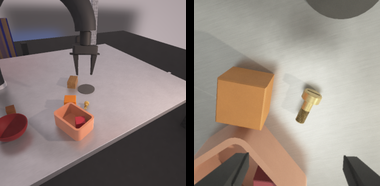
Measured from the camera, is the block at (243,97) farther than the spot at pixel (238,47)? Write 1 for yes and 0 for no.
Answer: 0
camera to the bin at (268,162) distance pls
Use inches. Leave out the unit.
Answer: 9.9
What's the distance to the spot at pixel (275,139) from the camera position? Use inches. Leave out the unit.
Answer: 11.5
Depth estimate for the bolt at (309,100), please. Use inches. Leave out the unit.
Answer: 9.8
